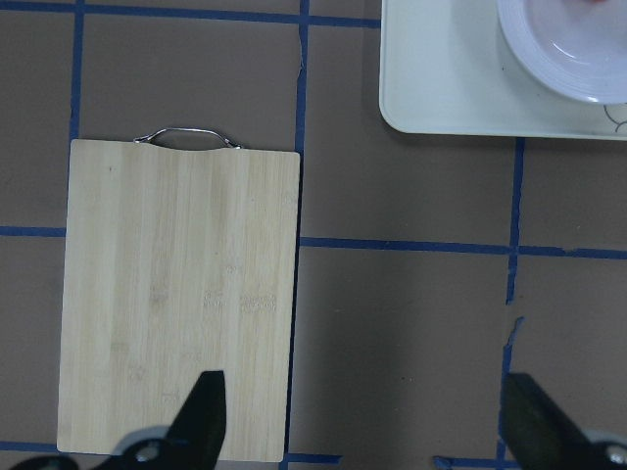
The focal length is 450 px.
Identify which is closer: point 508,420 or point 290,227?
point 508,420

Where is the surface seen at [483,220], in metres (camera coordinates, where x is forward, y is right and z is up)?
(0.500, 0.183, 0.015)

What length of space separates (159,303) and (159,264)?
41 mm

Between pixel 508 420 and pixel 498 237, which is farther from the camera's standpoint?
pixel 498 237

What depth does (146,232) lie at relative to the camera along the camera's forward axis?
48.6 cm

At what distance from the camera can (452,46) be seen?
0.49m

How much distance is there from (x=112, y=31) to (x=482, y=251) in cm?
46.9

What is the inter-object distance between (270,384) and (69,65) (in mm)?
410

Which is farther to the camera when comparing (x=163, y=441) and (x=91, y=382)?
(x=91, y=382)

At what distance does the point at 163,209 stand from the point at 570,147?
1.480 feet

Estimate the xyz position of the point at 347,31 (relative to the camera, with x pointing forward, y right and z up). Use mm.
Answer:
(493, 32, 221)

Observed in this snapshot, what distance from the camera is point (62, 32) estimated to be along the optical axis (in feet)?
1.60

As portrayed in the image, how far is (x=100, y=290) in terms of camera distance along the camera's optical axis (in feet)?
1.60

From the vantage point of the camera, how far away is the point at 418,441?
506mm

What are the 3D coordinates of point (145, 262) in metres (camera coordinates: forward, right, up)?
(0.487, -0.185, -0.031)

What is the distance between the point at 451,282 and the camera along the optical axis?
50.1 centimetres

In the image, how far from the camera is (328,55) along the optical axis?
494 millimetres

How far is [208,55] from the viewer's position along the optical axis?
492 millimetres

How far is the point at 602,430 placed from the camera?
50.8cm

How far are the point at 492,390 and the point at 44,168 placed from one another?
0.55 m

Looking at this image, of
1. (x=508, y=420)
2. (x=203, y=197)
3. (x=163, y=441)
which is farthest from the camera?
(x=203, y=197)

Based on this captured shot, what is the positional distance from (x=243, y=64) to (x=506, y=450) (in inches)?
20.43

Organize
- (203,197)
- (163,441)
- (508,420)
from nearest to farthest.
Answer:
(163,441) < (508,420) < (203,197)
